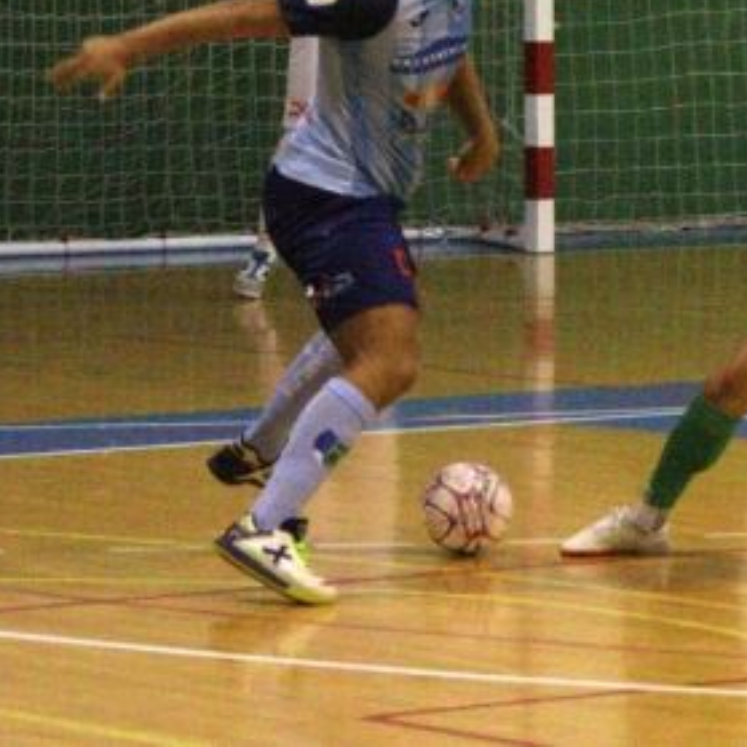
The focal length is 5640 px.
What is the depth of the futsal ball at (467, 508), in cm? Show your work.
Edge pixels: (467, 461), (467, 556)
Real span ~ 24.7 cm
Apparent span = 556 - 461 = 95 px
Distance from the camera = focal length * real span / apparent span = 5640 * 24.7 / 95 = 1466.4 cm
